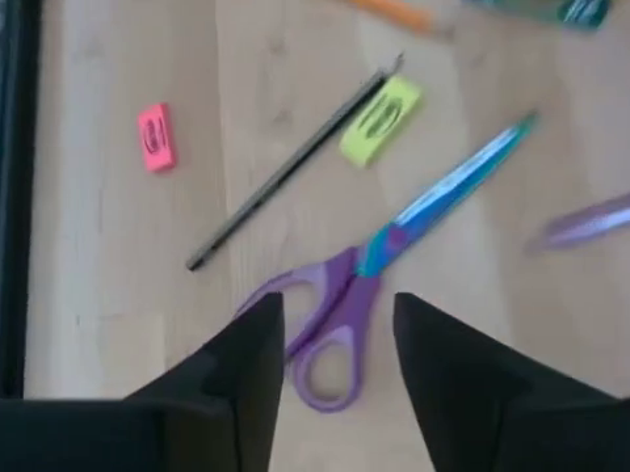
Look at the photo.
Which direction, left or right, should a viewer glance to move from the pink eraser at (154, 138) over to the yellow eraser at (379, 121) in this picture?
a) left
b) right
b)
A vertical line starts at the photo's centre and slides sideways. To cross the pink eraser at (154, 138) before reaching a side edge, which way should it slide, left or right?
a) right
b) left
b)
